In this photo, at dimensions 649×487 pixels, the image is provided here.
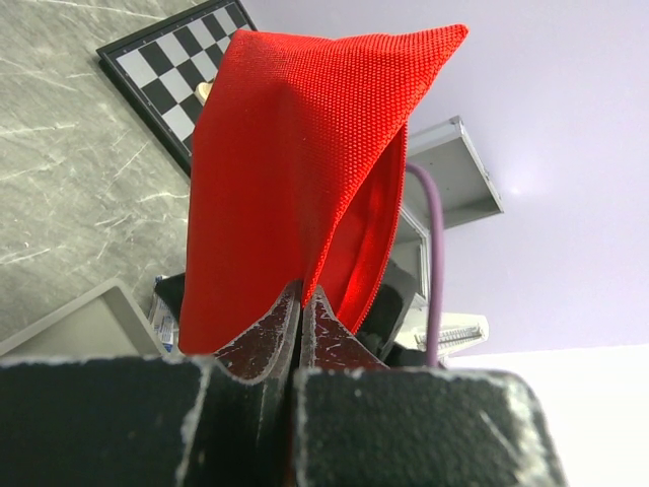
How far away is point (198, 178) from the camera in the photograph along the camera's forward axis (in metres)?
0.176

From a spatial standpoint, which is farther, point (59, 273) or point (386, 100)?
point (59, 273)

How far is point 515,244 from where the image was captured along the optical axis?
33.08 inches

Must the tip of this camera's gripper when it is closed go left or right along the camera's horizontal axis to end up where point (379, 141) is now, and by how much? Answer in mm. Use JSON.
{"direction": "right", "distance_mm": 22}

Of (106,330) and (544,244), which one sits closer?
(106,330)

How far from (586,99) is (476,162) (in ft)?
0.616

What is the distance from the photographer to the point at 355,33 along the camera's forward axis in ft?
2.109

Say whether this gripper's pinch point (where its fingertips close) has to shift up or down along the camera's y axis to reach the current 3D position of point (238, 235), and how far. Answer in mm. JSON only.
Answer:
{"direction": "up", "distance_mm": 22}

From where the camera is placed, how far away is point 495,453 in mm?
30

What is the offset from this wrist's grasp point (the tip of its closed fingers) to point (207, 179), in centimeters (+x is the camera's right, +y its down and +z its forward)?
(-4.4, -4.7, 2.2)

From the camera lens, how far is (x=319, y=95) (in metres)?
0.125

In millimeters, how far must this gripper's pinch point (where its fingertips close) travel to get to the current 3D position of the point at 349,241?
46

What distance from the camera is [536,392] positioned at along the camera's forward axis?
3.142ft

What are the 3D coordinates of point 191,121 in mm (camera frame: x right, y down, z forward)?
(-165, -156, 495)

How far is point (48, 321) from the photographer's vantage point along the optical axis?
307 mm

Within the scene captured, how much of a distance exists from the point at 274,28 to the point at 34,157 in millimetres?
465

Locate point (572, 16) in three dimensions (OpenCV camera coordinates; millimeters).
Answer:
(347, -319, 547)

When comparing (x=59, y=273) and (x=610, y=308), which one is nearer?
(x=59, y=273)

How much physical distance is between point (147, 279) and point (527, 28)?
0.618m

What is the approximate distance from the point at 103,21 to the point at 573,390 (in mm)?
1126

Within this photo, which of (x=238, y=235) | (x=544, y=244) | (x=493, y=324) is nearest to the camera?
(x=238, y=235)

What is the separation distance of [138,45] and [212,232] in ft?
1.287

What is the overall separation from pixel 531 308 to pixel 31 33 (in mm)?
1028

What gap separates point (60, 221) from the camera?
1.189ft

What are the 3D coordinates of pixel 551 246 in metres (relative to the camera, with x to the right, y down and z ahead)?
(0.471, 0.000, 0.814)

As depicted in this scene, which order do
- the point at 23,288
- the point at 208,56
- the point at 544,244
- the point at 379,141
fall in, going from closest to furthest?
1. the point at 379,141
2. the point at 23,288
3. the point at 208,56
4. the point at 544,244

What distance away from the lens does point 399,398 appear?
32 millimetres
